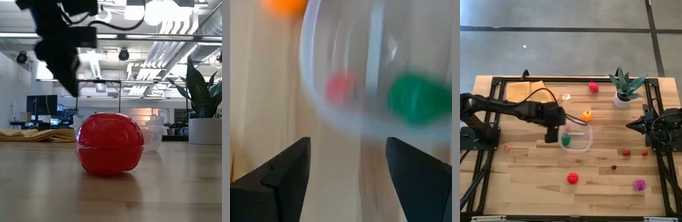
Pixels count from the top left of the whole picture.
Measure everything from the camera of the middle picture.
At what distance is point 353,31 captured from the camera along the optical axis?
20.8 centimetres

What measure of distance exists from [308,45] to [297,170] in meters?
0.17

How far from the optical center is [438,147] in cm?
19.5

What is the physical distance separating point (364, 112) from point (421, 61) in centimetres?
7.5

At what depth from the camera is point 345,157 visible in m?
0.21

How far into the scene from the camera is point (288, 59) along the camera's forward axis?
21.7 centimetres

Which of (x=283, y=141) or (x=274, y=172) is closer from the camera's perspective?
(x=274, y=172)

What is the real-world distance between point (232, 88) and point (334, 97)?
0.12 metres

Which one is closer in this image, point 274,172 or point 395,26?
point 274,172

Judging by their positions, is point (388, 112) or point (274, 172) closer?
point (274, 172)

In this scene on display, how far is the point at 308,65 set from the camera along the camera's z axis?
21.4cm

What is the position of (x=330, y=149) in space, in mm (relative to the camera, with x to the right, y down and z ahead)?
(-11, 40, 209)

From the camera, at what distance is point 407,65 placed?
0.20 meters

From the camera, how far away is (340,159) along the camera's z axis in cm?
20.7

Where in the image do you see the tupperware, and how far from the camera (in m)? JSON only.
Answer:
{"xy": [406, 68], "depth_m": 0.200}

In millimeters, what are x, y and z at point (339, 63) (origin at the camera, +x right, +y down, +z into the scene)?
(-2, -50, 209)

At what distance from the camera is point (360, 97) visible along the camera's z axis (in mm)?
206

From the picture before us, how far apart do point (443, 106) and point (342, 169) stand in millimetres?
115
